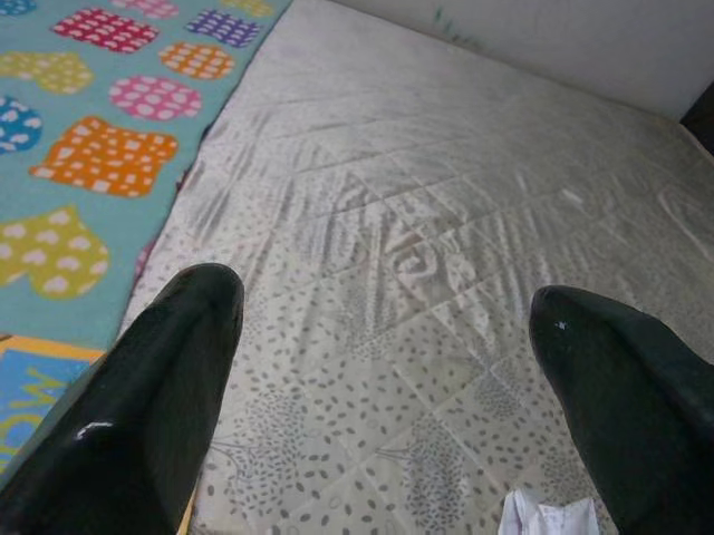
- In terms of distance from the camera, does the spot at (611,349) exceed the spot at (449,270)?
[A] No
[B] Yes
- [A] No
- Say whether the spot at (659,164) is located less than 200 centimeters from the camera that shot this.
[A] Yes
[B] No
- [A] Yes
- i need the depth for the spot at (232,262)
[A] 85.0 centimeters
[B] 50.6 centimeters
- [B] 50.6 centimeters
